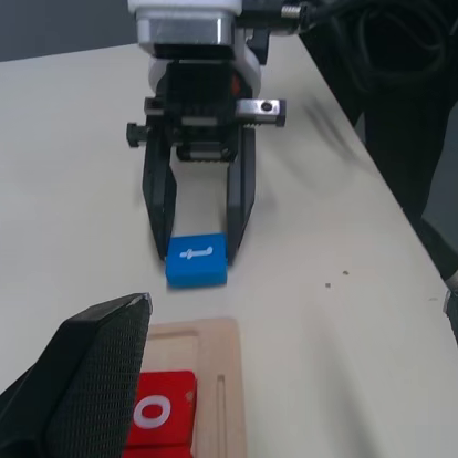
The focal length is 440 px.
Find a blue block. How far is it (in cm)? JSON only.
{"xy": [195, 260], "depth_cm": 22.5}
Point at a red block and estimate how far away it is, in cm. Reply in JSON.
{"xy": [164, 414], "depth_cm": 16.4}
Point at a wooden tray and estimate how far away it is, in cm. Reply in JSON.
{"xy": [203, 347], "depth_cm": 19.4}
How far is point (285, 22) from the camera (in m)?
0.203
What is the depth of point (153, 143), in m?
0.238
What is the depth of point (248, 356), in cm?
19.5
